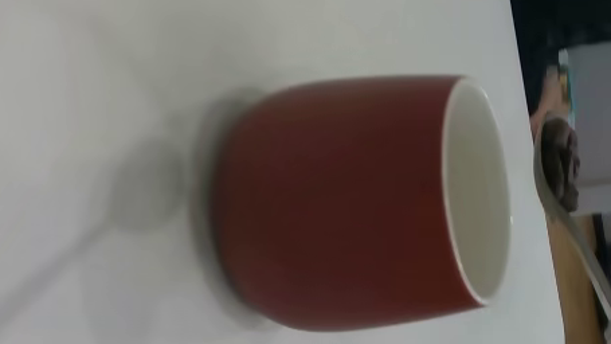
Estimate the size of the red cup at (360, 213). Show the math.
Real size ≈ 8.6 cm
Endpoints: (347, 79), (372, 325)
Size in pixels = sqrt((372 - 347)^2 + (325 - 79)^2) = 247 px
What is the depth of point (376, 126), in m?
0.263
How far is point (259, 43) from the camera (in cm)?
33.7
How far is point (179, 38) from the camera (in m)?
0.287
